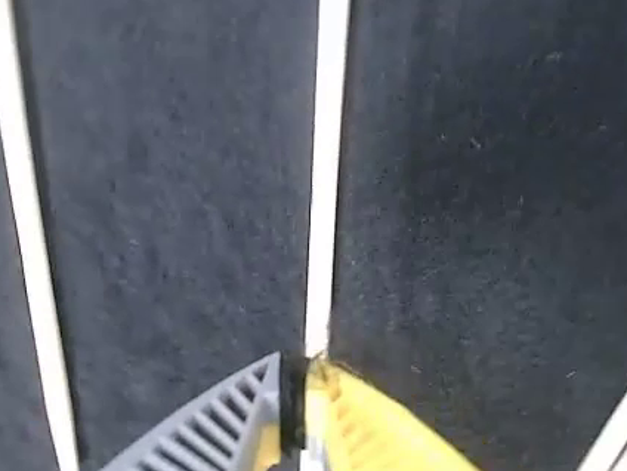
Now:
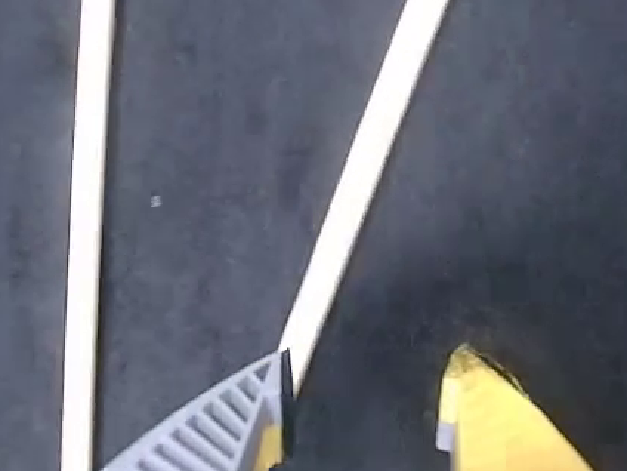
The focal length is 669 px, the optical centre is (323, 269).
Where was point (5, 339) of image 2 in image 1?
out of view
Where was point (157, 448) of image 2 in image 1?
on the gripper
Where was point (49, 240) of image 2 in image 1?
out of view
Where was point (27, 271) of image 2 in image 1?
out of view
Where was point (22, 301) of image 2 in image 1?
out of view
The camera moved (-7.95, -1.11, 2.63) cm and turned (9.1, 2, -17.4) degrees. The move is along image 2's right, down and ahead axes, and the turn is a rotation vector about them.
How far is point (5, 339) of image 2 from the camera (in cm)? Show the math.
Same point in image 1: out of view, so can't triangulate
Estimated depth ≈ 14.0 cm
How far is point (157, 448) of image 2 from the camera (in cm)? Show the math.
Same point in image 1: it moves with the camera, so can't triangulate
Estimated depth ≈ 10.2 cm
